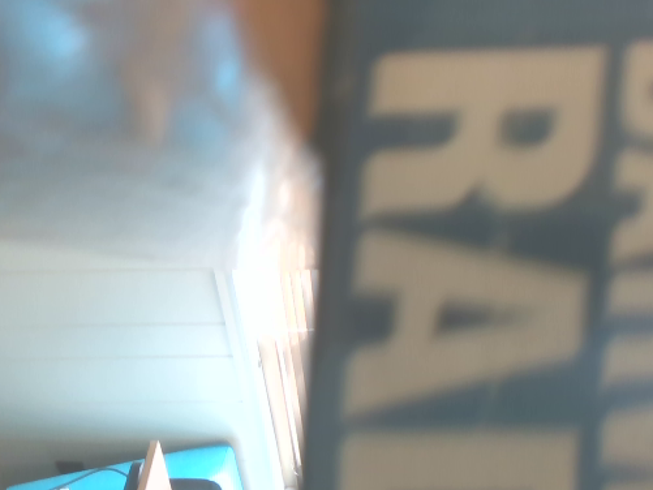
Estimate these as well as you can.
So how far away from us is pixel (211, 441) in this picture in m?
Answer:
2.12 m
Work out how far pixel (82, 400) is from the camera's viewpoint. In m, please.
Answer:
2.06 m
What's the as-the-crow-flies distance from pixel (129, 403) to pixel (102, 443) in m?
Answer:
0.21 m
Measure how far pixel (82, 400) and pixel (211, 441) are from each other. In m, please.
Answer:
0.35 m
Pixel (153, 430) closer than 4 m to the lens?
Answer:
yes
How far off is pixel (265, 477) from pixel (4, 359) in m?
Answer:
0.76 m
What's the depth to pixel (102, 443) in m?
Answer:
2.17 m
